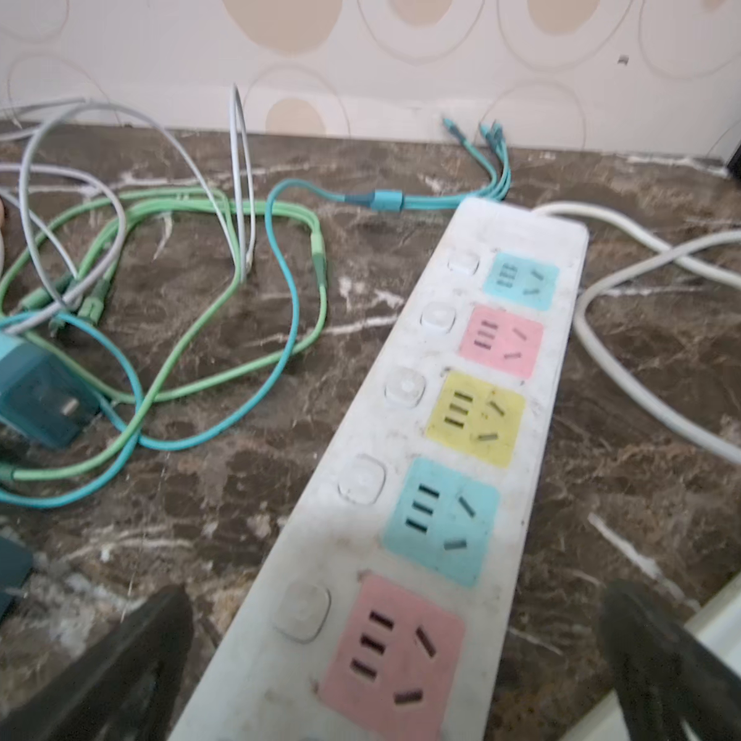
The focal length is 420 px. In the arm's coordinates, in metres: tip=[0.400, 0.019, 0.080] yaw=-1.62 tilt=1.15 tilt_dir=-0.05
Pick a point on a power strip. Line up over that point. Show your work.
Power strip: at (361, 646)
Where the gripper would land: (389, 635)
Offset right in the image ≈ -0.009 m
Offset up in the image ≈ -0.002 m
Image right, in the arm's axes = (cos(yaw), sin(yaw)) = (cos(-1.62), sin(-1.62)) = (-0.049, -0.999)
Image up, in the arm's axes = (-sin(yaw), cos(yaw)) = (0.999, -0.049)
Move = offset right × image right + offset up × image up = -0.009 × (-0.049, -0.999) + (-0.002) × (0.999, -0.049) = (-0.002, 0.009) m
Goal = tip + move = (0.400, 0.019) + (-0.002, 0.009) = (0.398, 0.028) m
Distance to move = √((-0.002)² + 0.009²) = 0.009 m
Already lined up (within 0.02 m)? 0.009 < 0.02, so yes
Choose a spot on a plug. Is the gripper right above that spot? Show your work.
Plug: at (3, 372)
Where the gripper would land: (389, 635)
Offset right in the image ≈ -0.152 m
Offset up in the image ≈ 0.081 m
Image right, in the arm's axes = (cos(yaw), sin(yaw)) = (cos(-1.62), sin(-1.62)) = (-0.049, -0.999)
Image up, in the arm's axes = (-sin(yaw), cos(yaw)) = (0.999, -0.049)
Move = offset right × image right + offset up × image up = -0.152 × (-0.049, -0.999) + 0.081 × (0.999, -0.049) = (0.088, 0.148) m
Goal = tip + move = (0.400, 0.019) + (0.088, 0.148) = (0.488, 0.167) m
Distance to move = √(0.088² + 0.148²) = 0.172 m
Lined up (within 0.02 m)? 0.172 ≥ 0.02, so no
